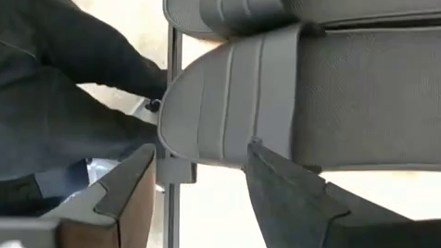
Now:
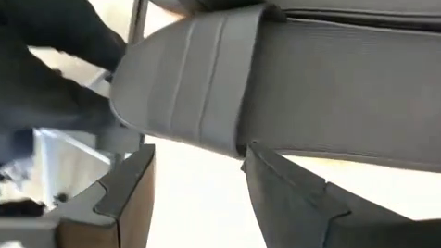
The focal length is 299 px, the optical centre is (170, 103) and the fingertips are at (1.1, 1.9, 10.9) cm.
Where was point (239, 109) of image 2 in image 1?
[291, 130]
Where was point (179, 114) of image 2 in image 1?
[229, 138]
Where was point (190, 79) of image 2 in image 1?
[236, 104]
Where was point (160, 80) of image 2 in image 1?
[206, 108]
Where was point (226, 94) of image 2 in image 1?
[275, 115]
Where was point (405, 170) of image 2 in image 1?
out of view
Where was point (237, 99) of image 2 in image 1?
[288, 119]
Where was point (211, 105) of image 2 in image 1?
[261, 127]
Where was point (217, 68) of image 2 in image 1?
[261, 88]
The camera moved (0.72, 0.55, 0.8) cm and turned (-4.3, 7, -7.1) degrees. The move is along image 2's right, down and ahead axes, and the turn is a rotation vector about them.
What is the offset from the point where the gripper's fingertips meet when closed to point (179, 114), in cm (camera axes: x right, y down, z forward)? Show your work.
Match in image 1: (229, 138)
Lens distortion: small
Without the rotation = (229, 138) rotated by (4.3, -7, 7.1) degrees = (188, 120)
Shift in x = 188 − 179 = 9 px, too small to triangulate
Depth ≈ 20.8 cm
Right of the camera = (x − centre x) × depth ÷ focal length = (179 − 170) × 20.8 ÷ 299 = 0.6 cm
Down from the camera = (y − centre y) × depth ÷ focal length = (114 − 103) × 20.8 ÷ 299 = 0.8 cm
From the fingertips = (right, down, depth) − fingertips = (0.6, 0.8, 20.8) − (1.1, 1.9, 10.9) = (-0.5, -1.1, 9.9) cm
Between the fingers? no
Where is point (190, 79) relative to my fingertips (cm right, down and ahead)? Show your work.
Match in image 1: (236, 104)
Lens distortion: small
Without the rotation = (236, 104) rotated by (4.3, -7, 7.1) degrees = (199, 88)
Shift in x = 199 − 190 = 9 px, too small to triangulate
Depth ≈ 20.8 cm
Right of the camera = (x − centre x) × depth ÷ focal length = (190 − 170) × 20.8 ÷ 299 = 1.4 cm
Down from the camera = (y − centre y) × depth ÷ focal length = (79 − 103) × 20.8 ÷ 299 = -1.7 cm
From the fingertips = (right, down, depth) − fingertips = (1.4, -1.7, 20.8) − (1.1, 1.9, 10.9) = (0.3, -3.6, 9.9) cm
Between the fingers? no
